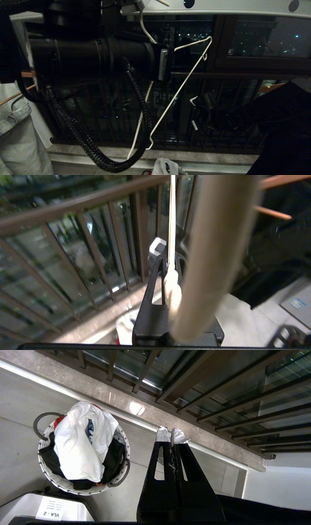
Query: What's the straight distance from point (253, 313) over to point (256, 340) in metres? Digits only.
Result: 0.22
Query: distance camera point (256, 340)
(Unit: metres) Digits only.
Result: 1.21
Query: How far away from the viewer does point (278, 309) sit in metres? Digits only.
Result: 1.38
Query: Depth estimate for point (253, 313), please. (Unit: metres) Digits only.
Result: 1.34
